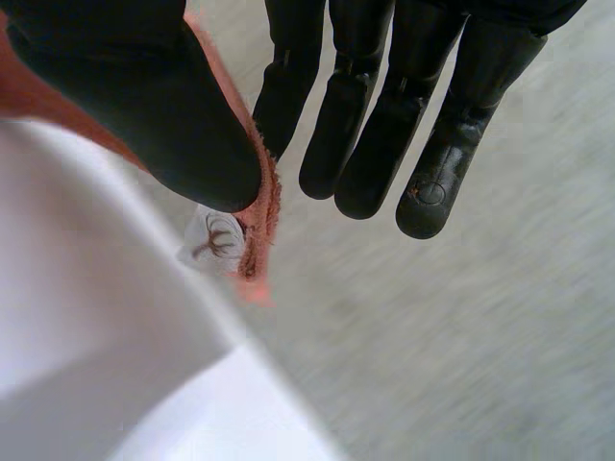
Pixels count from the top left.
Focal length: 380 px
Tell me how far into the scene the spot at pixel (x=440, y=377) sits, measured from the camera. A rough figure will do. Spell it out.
Fifty-nine centimetres.
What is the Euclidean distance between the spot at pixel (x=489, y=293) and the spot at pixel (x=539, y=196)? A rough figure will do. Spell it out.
Sixteen centimetres.
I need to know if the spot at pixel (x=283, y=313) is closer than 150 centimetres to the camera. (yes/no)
Yes.
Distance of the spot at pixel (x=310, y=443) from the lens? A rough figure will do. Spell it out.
Sixty-one centimetres.
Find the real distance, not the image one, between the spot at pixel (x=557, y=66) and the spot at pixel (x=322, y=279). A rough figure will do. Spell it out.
Forty-eight centimetres.
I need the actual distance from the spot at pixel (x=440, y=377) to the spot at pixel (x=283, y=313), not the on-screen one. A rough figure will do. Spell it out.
Twenty-six centimetres.
